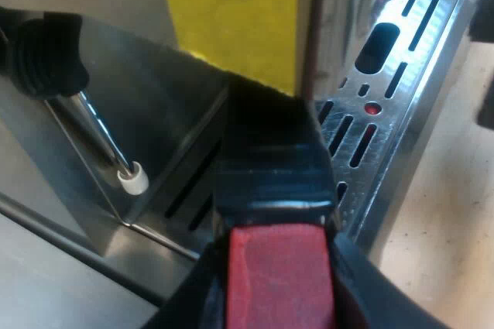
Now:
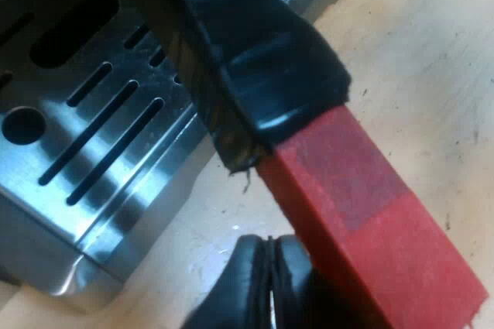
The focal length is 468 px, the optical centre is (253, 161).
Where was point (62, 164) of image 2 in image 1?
hidden
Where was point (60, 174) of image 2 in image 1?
hidden
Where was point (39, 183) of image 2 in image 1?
hidden
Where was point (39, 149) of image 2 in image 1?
hidden
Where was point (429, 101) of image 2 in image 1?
out of view
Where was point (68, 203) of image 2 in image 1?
hidden
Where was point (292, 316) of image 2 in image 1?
on the gripper
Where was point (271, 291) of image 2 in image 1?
on the gripper
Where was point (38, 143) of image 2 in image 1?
hidden
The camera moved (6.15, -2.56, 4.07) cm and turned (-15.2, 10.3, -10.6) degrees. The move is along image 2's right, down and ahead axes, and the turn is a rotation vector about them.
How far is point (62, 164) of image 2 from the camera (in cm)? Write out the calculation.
In image 1: hidden, so can't triangulate
Depth by eye ≈ 21.8 cm
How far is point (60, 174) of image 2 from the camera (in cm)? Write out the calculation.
In image 1: hidden, so can't triangulate
Depth by eye ≈ 21.6 cm
